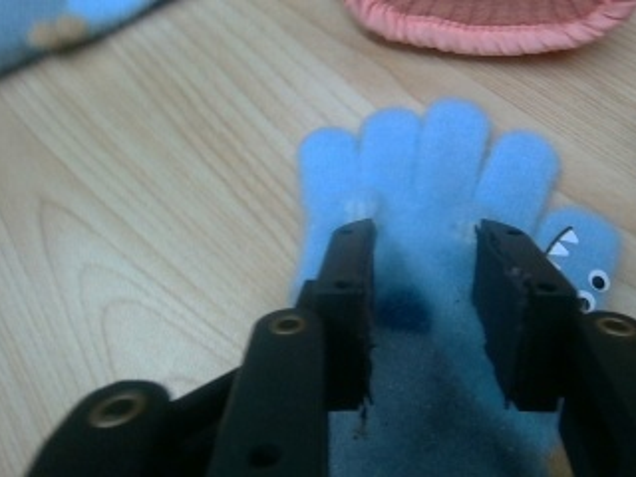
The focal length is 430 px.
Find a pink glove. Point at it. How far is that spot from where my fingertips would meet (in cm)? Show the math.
Where the fingertips would meet: pixel (417, 263), depth ≈ 11.2 cm
Pink glove: pixel (470, 26), depth ≈ 14.3 cm
Forward = object depth - fingertip depth = 14.3 - 11.2 = 3.1 cm
Right of the fingertips ≈ 2.0 cm
Down from the fingertips ≈ -7.7 cm
Distance = sqrt(forward^2 + right^2 + down^2) = sqrt(3.1^2 + 2.0^2 + (-7.7)^2) = 8.5 cm
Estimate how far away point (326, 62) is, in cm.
15.6
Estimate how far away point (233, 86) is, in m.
0.15
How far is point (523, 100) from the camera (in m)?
0.14
